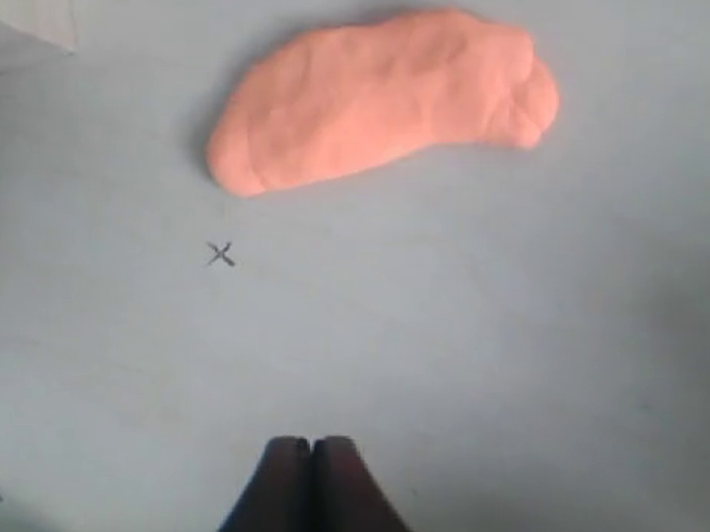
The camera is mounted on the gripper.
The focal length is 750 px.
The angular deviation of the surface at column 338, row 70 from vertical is 81°.
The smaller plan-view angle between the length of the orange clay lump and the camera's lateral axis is 7°.
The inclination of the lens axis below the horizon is 76°.
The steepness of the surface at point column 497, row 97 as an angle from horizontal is 11°.
